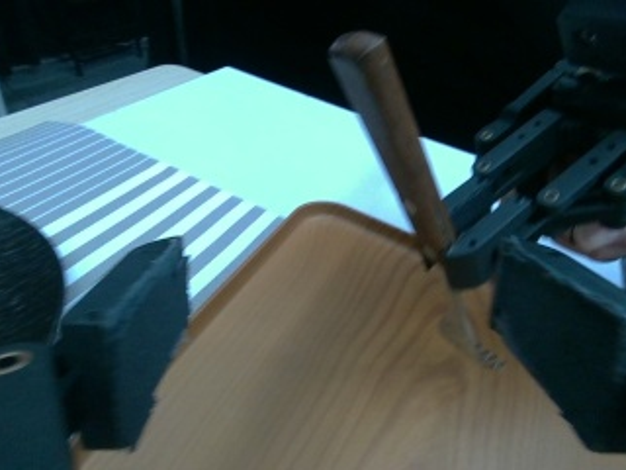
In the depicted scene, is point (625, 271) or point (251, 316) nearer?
point (251, 316)

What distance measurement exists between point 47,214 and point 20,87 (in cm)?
215.1

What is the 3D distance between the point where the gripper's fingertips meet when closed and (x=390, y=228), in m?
0.234

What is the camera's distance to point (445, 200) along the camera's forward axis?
0.597 ft

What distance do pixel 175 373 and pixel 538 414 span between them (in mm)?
206

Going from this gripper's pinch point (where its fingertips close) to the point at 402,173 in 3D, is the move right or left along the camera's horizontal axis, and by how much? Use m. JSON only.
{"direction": "right", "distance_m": 0.023}

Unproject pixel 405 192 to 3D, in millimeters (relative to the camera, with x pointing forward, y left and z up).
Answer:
(152, -33, 15)

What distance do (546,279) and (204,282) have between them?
233mm

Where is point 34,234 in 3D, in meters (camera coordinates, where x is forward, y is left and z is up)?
(0.255, 0.172, 0.001)

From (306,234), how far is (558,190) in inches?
7.66

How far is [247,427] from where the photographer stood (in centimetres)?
20.8

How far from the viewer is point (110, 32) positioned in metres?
2.324

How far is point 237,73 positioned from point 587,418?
57.4cm

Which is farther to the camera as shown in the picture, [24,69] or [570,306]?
[24,69]

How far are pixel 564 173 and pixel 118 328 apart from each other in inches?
6.65

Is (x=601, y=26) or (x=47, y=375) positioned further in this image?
(x=601, y=26)

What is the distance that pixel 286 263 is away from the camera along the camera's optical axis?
0.301 metres

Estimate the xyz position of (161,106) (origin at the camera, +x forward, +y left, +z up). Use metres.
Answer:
(0.462, 0.168, 0.142)

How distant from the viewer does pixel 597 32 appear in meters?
0.174

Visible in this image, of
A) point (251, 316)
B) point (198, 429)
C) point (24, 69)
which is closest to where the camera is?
point (198, 429)

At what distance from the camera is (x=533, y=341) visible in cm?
8.1

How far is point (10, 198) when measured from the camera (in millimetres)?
311

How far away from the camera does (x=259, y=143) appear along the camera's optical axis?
433 millimetres

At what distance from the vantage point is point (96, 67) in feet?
7.439

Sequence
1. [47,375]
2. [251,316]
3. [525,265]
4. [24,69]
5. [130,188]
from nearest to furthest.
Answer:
1. [47,375]
2. [525,265]
3. [251,316]
4. [130,188]
5. [24,69]

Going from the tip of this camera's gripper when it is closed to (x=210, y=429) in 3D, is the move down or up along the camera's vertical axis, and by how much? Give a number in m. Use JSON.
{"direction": "down", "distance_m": 0.088}

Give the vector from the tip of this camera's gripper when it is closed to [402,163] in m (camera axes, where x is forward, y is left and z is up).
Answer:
(0.030, -0.022, 0.030)
